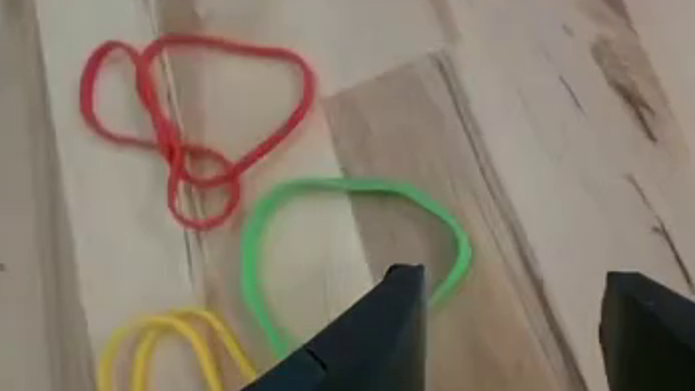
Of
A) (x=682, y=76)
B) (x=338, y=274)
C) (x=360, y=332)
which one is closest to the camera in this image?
(x=360, y=332)

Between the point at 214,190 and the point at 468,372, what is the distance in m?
0.089

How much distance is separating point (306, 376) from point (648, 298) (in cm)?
4.8

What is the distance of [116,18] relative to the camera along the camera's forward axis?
222 mm

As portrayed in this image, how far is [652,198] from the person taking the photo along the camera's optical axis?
0.486ft

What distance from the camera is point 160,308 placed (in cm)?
19.6

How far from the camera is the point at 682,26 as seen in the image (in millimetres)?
152

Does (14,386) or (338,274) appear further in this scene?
(14,386)

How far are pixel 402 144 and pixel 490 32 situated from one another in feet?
0.128

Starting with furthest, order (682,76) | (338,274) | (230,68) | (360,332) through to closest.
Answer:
(230,68) > (338,274) > (682,76) > (360,332)

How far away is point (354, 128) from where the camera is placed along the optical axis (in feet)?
0.600

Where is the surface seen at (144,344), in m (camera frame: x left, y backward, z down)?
(0.056, -0.195, 0.042)

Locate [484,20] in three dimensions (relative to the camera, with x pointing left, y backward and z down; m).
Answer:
(-0.038, -0.174, -0.048)

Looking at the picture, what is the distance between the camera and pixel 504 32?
17.1 centimetres

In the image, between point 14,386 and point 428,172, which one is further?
point 14,386

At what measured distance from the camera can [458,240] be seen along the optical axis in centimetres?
16.5

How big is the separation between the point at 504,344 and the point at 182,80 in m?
0.125

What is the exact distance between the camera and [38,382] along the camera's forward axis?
207 millimetres

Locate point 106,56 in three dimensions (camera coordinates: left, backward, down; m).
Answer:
(0.075, -0.221, -0.045)

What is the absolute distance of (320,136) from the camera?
0.611 ft

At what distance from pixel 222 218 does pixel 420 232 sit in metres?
0.059

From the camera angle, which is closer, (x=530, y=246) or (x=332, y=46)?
(x=530, y=246)

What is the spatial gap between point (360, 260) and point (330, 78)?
0.053m
